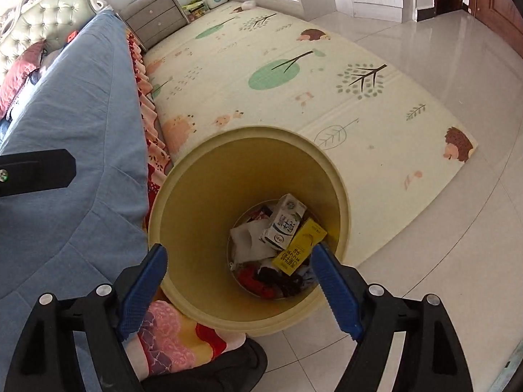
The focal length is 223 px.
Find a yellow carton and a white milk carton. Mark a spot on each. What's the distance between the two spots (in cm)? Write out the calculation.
Yellow carton: pixel (299, 246), depth ≈ 42.9 cm
White milk carton: pixel (284, 222), depth ≈ 43.8 cm
Offset in the image plane ≈ 5.9 cm
Depth offset = 43.8 − 42.9 = 0.9 cm
Straight-line distance = √(offset in the image plane² + depth offset²) = √(5.9² + 0.9²) = 6.0 cm
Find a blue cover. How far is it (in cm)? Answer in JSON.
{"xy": [69, 133], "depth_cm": 27.0}
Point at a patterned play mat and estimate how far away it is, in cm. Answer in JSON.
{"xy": [293, 68], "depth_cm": 73.6}
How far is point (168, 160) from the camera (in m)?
0.624
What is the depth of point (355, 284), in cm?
7.6
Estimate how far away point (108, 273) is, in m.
0.208
